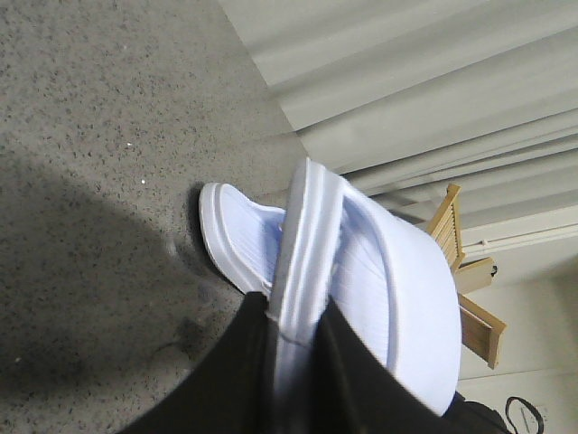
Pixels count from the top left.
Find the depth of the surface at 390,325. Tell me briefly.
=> Close to 0.15 meters.
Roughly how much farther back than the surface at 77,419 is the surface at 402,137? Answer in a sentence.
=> The surface at 402,137 sits 0.65 meters further back.
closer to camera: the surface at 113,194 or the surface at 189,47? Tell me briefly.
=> Going with the surface at 113,194.
